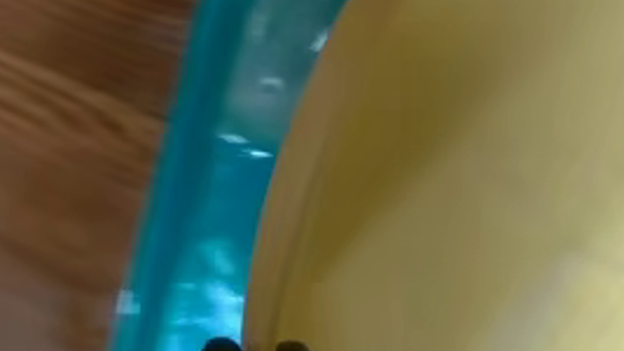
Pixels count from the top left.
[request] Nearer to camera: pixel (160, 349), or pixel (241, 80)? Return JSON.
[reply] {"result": "pixel (241, 80)"}
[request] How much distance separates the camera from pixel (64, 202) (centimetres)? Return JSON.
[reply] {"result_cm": 28.4}
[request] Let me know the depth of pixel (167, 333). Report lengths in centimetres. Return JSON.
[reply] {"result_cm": 29.0}
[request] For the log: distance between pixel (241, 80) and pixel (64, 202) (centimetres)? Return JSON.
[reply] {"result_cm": 8.8}
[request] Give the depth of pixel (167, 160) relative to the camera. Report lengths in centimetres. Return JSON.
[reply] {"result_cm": 26.1}
